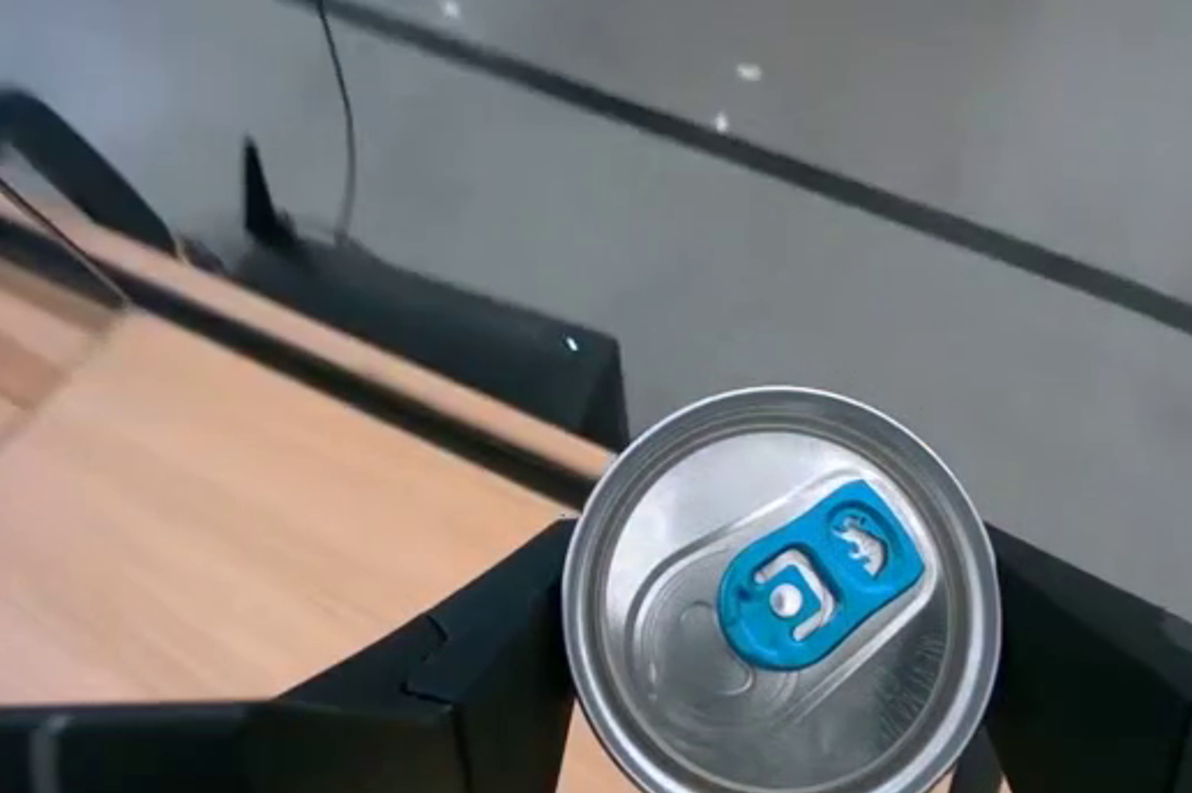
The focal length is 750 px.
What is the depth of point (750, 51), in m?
1.769
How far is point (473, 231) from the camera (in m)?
1.489
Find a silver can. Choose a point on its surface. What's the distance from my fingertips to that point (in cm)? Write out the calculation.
Where the fingertips would meet: pixel (780, 545), depth ≈ 10.9 cm
Silver can: pixel (782, 591), depth ≈ 9.0 cm
Forward = object depth - fingertip depth = 9.0 - 10.9 = -1.9 cm
Right of the fingertips ≈ -0.1 cm
Down from the fingertips ≈ 0.2 cm
Straight-line distance = sqrt(forward^2 + right^2 + down^2) = sqrt((-1.9)^2 + (-0.1)^2 + 0.2^2) = 1.9 cm
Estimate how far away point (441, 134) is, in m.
1.605
